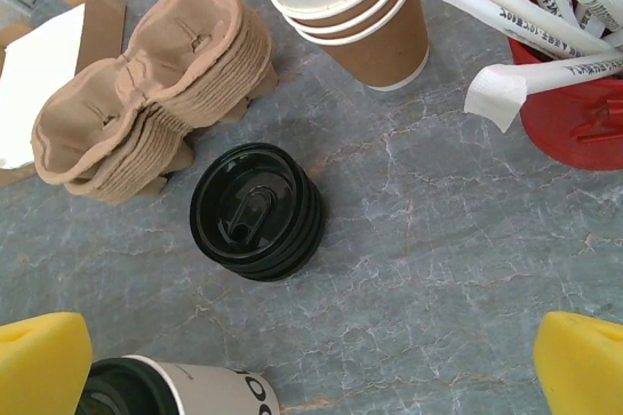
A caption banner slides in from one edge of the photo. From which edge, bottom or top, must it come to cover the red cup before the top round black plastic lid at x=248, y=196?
top
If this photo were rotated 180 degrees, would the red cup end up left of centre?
yes
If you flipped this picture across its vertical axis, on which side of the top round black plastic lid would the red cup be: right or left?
left
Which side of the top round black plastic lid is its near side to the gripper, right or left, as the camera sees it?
right
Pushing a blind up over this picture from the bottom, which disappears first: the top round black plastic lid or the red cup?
the top round black plastic lid
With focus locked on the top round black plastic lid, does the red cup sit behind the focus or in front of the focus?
in front of the focus
